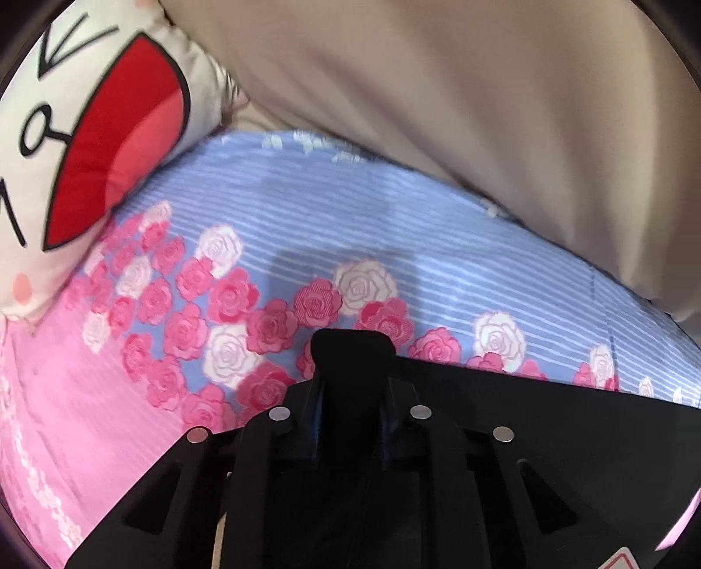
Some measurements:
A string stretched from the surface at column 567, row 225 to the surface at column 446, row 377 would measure 0.150 m.
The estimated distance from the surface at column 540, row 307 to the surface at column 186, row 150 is 0.343 m.
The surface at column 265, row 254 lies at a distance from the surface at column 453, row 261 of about 0.120 m.
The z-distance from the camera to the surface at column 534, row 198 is 0.152 m.
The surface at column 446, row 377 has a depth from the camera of 0.132 m.
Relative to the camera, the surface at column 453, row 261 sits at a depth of 0.164 m.
